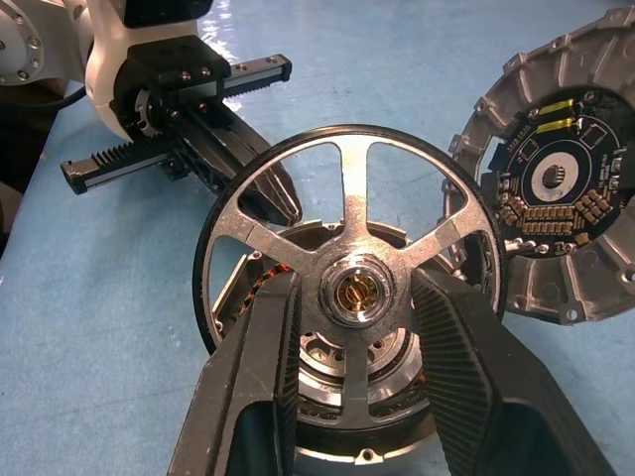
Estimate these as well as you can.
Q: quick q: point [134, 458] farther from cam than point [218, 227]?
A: Yep
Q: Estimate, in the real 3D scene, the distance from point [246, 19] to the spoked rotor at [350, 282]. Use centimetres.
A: Roughly 41.5 cm
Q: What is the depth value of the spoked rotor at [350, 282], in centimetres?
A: Roughly 9.5 cm
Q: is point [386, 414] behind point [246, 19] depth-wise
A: Nope
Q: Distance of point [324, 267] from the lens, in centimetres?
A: Roughly 9.6 cm
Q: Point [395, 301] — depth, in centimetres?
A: Roughly 9.7 cm
